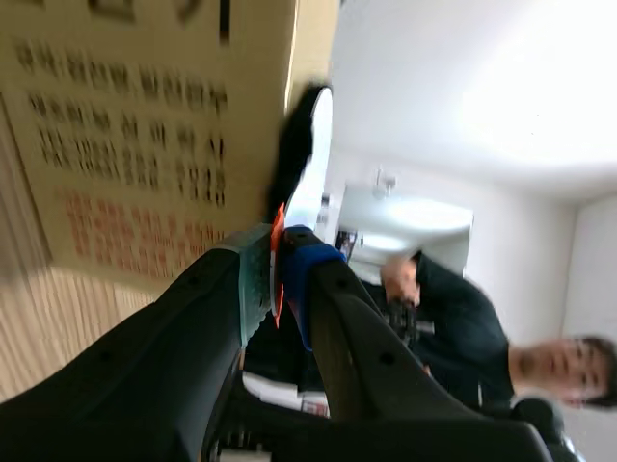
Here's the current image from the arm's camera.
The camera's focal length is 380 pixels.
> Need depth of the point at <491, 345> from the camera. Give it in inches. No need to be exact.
Depth: 37 in.
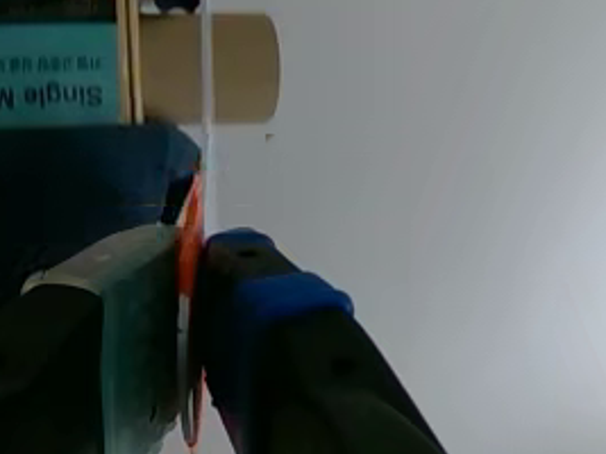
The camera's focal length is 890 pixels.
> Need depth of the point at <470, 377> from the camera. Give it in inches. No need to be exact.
Depth: 71 in.
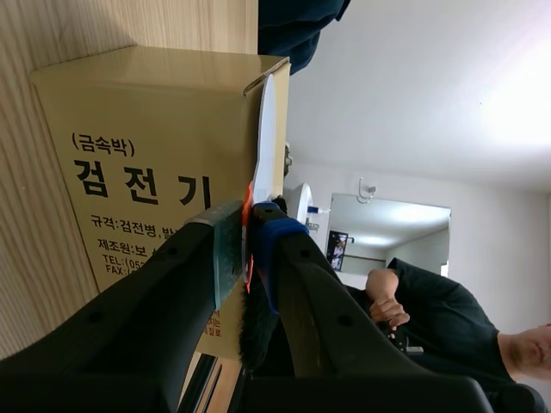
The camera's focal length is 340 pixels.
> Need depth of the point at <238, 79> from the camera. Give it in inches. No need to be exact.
Depth: 6 in.
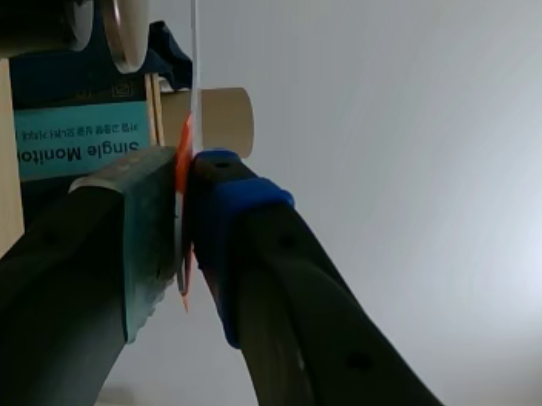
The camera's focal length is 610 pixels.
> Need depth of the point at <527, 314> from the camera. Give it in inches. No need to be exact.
Depth: 73 in.
